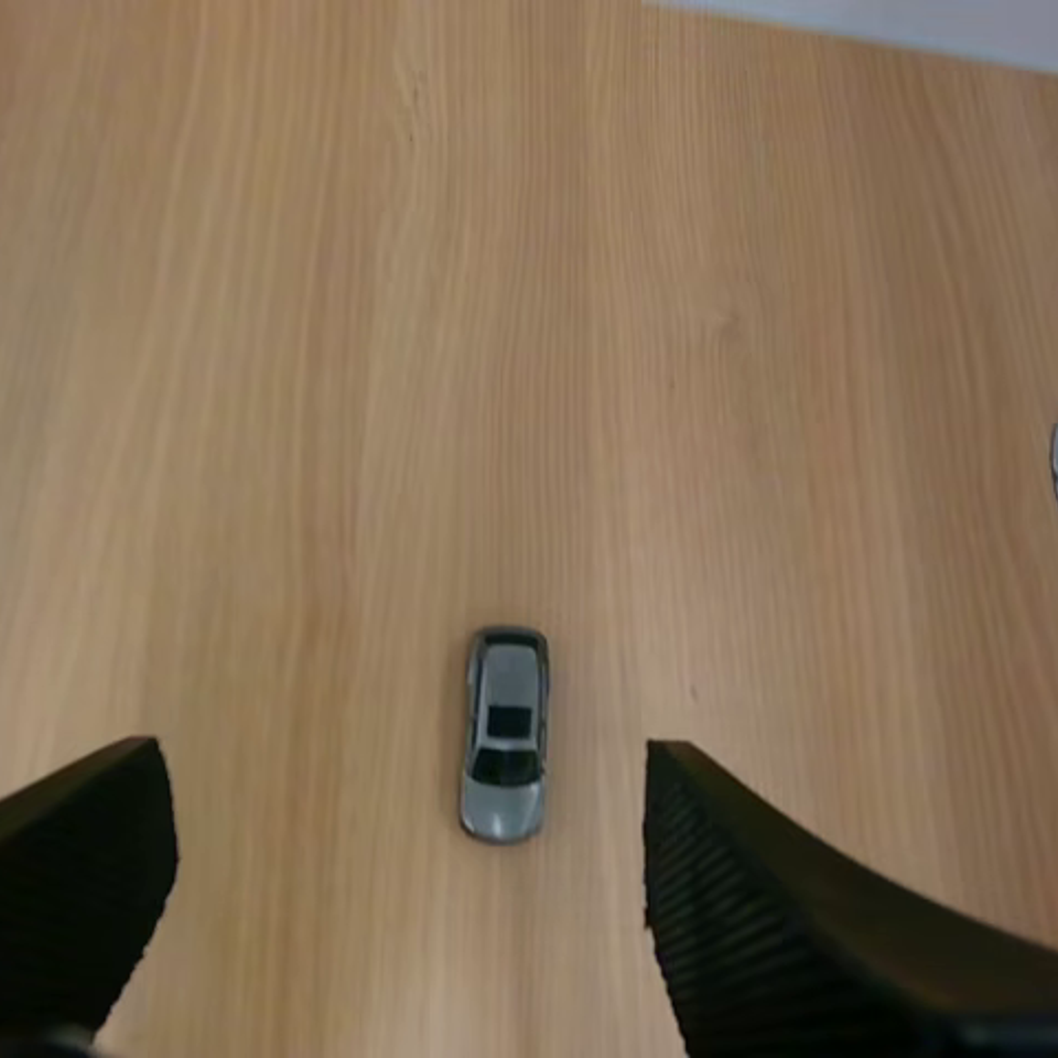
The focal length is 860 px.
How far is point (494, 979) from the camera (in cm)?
26.3
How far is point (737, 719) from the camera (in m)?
0.300
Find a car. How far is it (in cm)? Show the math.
Location: (508, 671)
Endpoints: (502, 843), (508, 627)
Size in pixels = √((508 - 502)² + (843 - 627)²) = 216 px
True size ≈ 6.6 cm
Distance from the camera = focal length × true size / size in pixels = 860 × 6.6 / 216 = 26.3 cm
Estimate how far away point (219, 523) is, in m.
0.286
